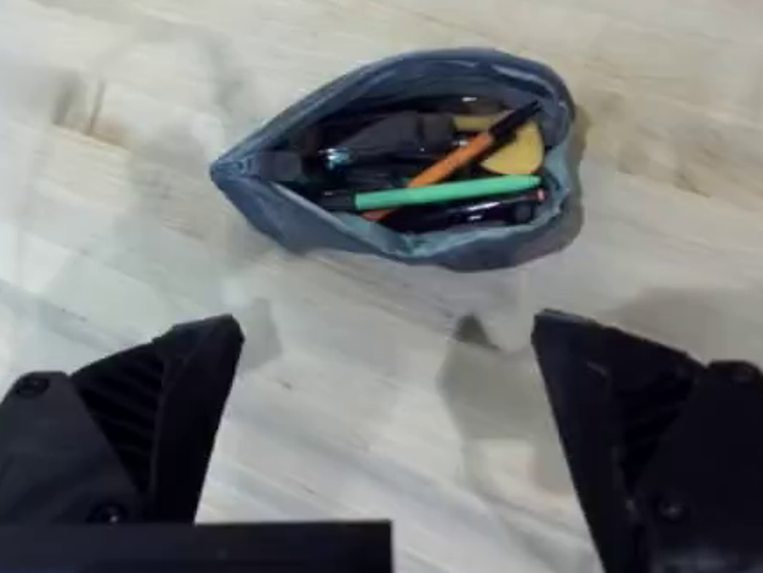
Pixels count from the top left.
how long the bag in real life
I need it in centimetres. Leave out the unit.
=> 21.4
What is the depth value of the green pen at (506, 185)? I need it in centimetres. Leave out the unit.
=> 39.3
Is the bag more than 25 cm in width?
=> No
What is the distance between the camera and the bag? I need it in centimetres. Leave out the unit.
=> 35.5
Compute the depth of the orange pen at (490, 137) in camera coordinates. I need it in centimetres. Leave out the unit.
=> 38.9
